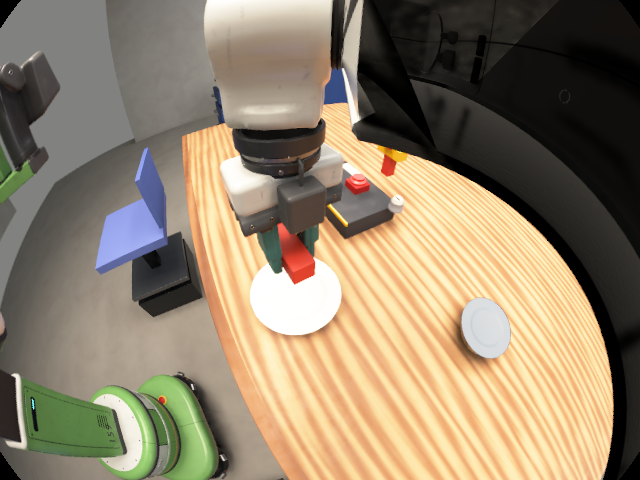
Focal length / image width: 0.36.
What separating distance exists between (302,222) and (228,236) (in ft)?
1.410

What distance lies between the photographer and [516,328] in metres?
0.381

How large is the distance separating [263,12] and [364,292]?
45.8cm

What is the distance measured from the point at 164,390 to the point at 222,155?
41.80 inches

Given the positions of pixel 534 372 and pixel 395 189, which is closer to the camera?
pixel 534 372

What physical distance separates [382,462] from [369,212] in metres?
0.516

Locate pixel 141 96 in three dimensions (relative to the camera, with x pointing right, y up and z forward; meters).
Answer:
(-3.177, 2.554, 2.673)

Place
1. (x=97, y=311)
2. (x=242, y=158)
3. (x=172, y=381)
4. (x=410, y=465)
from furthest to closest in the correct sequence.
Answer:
(x=97, y=311), (x=172, y=381), (x=410, y=465), (x=242, y=158)

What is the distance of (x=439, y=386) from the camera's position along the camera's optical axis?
32.2cm

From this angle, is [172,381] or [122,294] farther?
[122,294]

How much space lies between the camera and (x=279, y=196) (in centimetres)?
16.2

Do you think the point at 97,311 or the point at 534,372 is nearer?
the point at 534,372

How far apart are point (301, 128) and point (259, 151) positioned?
3.1 cm

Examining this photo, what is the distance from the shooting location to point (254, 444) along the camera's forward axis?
0.785 metres

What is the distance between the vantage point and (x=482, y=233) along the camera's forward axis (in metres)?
0.586

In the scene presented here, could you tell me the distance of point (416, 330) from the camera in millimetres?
400

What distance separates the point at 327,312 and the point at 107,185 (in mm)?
3648

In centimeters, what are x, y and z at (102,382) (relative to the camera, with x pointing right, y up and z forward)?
(-140.9, -92.3, 80.6)

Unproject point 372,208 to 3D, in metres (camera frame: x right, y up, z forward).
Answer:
(0.127, 0.076, 0.546)

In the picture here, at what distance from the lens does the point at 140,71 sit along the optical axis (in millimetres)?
2348

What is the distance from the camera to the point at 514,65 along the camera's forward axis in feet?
0.124

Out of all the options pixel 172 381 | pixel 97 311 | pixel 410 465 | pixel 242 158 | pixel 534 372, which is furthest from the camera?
pixel 97 311

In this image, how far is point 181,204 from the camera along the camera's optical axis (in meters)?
1.923
